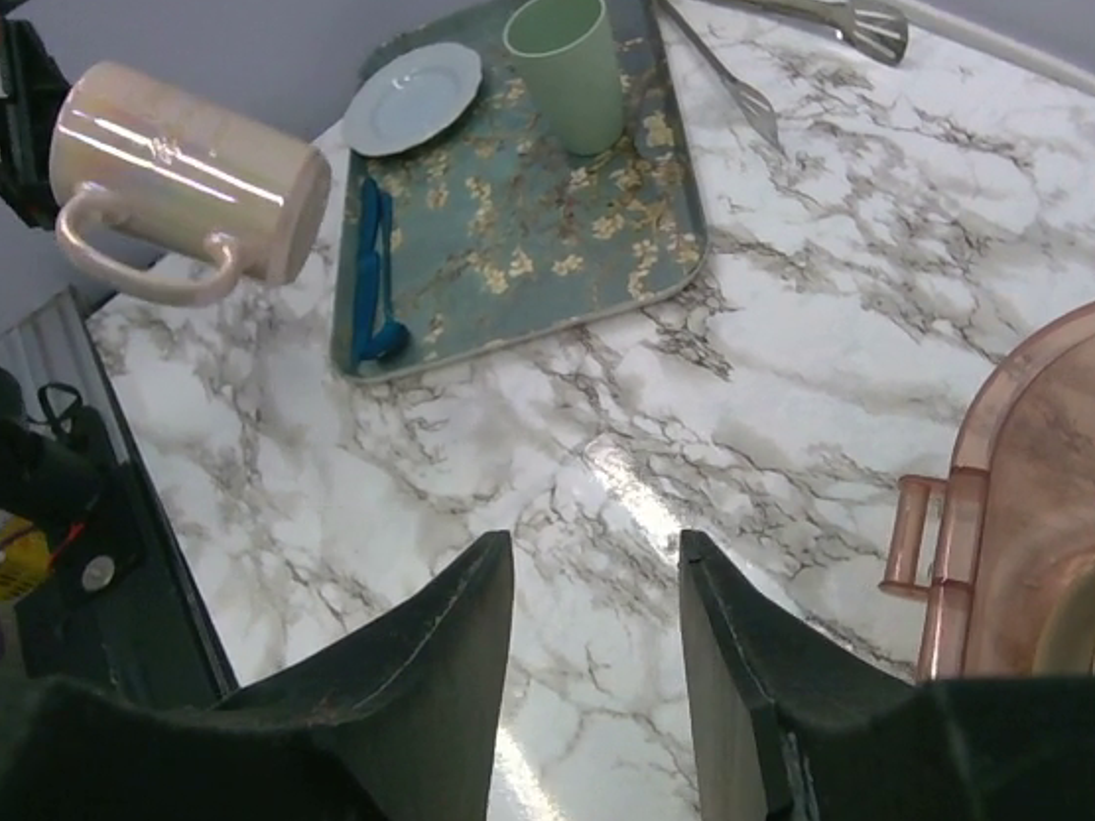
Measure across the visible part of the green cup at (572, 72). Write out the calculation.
True span: about 6.9 cm
Opposite edges: (526, 83), (616, 62)
Span in the image = sqrt((616 - 526)^2 + (83 - 62)^2) = 92 px
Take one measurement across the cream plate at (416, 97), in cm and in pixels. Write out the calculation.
True span: about 14.9 cm
Opposite edges: (344, 139), (480, 58)
Span in the image = sqrt((480 - 344)^2 + (139 - 58)^2) = 158 px
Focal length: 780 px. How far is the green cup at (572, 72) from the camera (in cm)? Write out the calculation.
Depth = focal length * true span / span in the image = 780 * 6.9 / 92 = 58.5 cm
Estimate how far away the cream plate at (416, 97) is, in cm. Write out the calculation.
Depth = focal length * true span / span in the image = 780 * 14.9 / 158 = 73.6 cm
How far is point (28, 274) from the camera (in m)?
0.773
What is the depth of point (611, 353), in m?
0.547
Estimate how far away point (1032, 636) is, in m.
0.384
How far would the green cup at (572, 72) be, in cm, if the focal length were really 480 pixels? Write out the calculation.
Depth = focal length * true span / span in the image = 480 * 6.9 / 92 = 36.0 cm
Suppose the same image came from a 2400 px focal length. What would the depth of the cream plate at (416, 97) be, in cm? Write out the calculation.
Depth = focal length * true span / span in the image = 2400 * 14.9 / 158 = 226.3 cm
